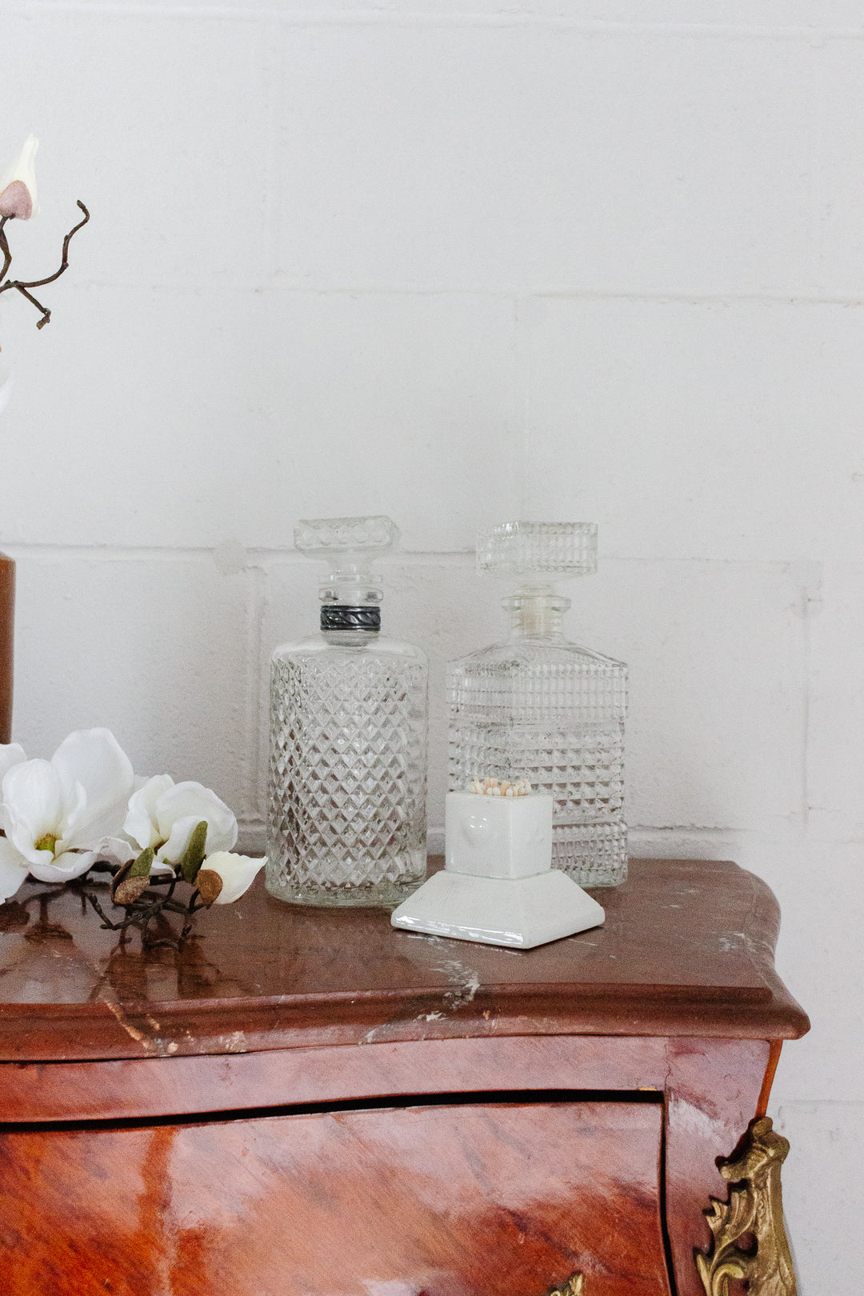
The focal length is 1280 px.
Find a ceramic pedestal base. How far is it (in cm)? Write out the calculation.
Location: (499, 907)
Edges: (395, 910), (602, 913)
Apparent size = sqrt((602 - 395)**2 + (913 - 910)**2) = 207 px
Physical size ~ 11.5 cm
Depth = focal length * physical size / apparent size = 1280 * 11.5 / 207 = 71.1 cm
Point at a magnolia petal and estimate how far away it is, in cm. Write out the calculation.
Location: (96, 782)
Edges: (92, 729), (95, 838)
Apparent size = sqrt((95 - 92)**2 + (838 - 729)**2) = 109 px
Physical size ~ 6.7 cm
Depth = focal length * physical size / apparent size = 1280 * 6.7 / 109 = 78.7 cm
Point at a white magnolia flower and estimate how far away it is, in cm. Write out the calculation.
Location: (178, 818)
Edges: (129, 811), (236, 825)
Apparent size = sqrt((236 - 129)**2 + (825 - 811)**2) = 108 px
Physical size ~ 6.3 cm
Depth = focal length * physical size / apparent size = 1280 * 6.3 / 108 = 74.7 cm
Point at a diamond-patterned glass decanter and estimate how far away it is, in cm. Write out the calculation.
Location: (345, 739)
Edges: (345, 902), (349, 518)
Apparent size = sqrt((349 - 345)**2 + (902 - 518)**2) = 384 px
Physical size ~ 24.2 cm
Depth = focal length * physical size / apparent size = 1280 * 24.2 / 384 = 80.7 cm
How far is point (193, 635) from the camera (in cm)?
100.7
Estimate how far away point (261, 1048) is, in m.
0.609
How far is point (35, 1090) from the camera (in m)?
0.604
